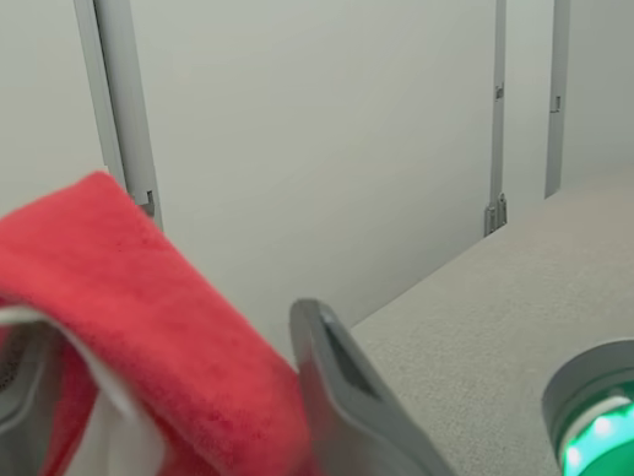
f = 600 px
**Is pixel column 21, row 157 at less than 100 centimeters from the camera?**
Yes

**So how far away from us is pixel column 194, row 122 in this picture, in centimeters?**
I'd say 78.8 centimeters.

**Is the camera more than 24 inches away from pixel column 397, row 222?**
Yes

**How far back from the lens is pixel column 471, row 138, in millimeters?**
Somewhere near 1509 millimeters.

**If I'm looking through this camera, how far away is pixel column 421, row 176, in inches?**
It's about 52.3 inches away.

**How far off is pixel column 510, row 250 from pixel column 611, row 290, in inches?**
Roughly 6.4 inches in a straight line.

